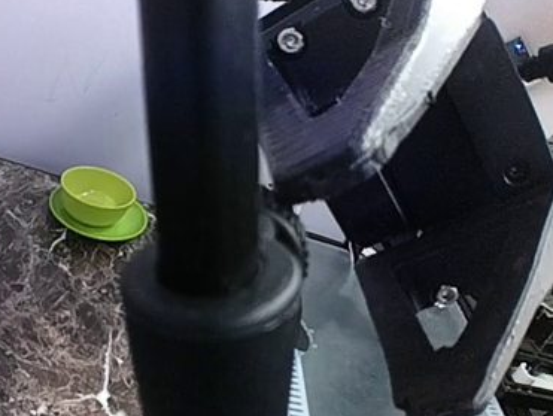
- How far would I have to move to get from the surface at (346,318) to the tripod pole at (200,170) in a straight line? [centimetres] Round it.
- 77cm.
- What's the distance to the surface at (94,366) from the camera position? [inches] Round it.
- 20in.
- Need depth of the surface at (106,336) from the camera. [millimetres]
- 546mm.
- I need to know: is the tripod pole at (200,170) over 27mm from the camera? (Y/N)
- Y.
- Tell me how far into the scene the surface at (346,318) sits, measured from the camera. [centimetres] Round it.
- 79cm.
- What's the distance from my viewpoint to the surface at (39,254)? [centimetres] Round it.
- 61cm.
